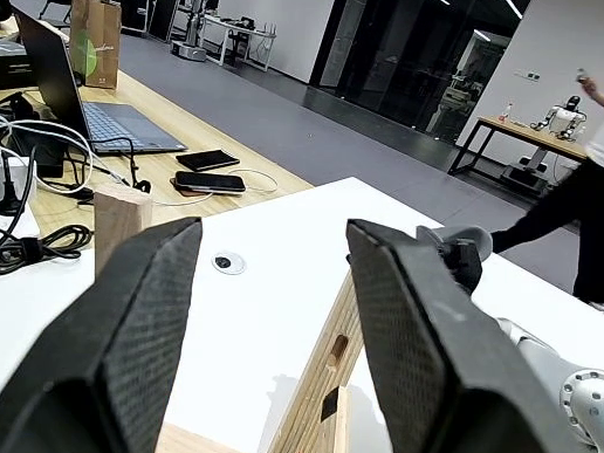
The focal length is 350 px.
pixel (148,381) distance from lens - 63 millimeters.
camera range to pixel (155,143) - 909 millimeters.
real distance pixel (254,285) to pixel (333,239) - 254 millimeters.
